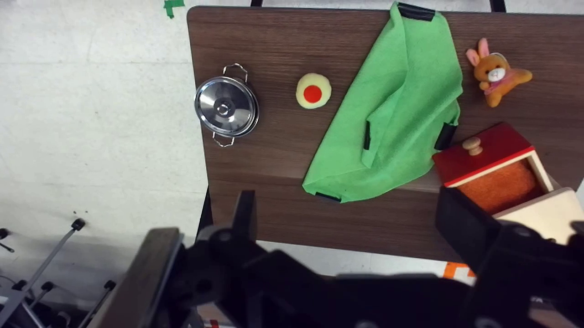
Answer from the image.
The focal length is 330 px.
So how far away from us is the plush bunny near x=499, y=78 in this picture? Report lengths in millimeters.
440 mm

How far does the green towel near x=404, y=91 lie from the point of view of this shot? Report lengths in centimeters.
50.5 cm

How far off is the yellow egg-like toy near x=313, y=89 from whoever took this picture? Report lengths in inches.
20.2 in

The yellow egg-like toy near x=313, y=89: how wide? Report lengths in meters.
0.053 m

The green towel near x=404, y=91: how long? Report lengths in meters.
0.322 m

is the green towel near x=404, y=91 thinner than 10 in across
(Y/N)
Y

